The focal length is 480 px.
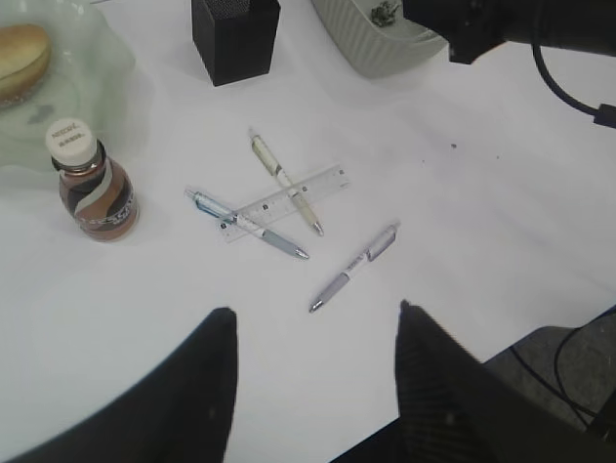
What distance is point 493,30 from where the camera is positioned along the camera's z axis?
343 mm

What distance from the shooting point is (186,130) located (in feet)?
1.77

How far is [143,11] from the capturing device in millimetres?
578

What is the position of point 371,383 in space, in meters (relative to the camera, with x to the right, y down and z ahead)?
(0.064, 0.153, 0.492)

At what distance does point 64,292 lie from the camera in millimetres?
463

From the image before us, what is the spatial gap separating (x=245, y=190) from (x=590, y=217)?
1.424 feet

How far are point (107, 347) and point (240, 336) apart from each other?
0.12 m

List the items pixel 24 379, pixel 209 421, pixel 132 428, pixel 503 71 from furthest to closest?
pixel 503 71 → pixel 24 379 → pixel 209 421 → pixel 132 428

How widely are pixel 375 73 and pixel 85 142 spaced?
1.242ft

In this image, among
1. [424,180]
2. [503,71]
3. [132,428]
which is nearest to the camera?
[132,428]

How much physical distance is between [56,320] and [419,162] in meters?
0.43

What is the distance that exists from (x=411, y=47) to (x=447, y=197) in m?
0.18

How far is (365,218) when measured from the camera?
0.55 metres

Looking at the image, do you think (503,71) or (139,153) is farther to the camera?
(503,71)

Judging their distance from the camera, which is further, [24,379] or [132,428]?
[24,379]

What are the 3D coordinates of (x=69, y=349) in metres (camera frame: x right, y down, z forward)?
(-0.218, 0.107, 0.448)

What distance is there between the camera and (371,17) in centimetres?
64.0

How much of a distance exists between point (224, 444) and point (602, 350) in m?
1.73

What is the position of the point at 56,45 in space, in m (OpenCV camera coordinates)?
(-0.275, -0.203, 0.522)

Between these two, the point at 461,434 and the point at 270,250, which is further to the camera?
the point at 270,250

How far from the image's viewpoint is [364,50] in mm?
564

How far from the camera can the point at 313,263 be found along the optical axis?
0.52 m

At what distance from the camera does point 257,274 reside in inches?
19.80
